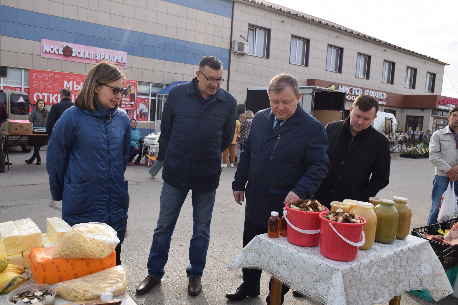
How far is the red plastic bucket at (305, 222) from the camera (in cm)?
210.4
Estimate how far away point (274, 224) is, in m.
2.24
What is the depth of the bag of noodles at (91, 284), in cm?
165.4
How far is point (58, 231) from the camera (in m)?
1.96
